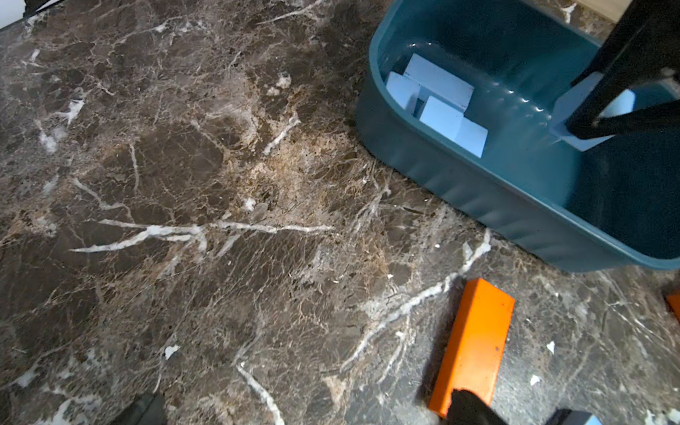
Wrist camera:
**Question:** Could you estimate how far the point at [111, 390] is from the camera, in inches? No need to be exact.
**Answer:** approx. 7 inches

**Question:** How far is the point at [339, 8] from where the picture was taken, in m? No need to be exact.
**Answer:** approx. 0.33 metres

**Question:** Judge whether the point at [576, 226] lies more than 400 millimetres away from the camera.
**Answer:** no

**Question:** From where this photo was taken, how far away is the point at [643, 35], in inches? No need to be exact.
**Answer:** approx. 7 inches

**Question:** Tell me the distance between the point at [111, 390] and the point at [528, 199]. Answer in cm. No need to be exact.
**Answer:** approx. 26 centimetres

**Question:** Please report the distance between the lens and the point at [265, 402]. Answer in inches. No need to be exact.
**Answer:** approx. 8 inches

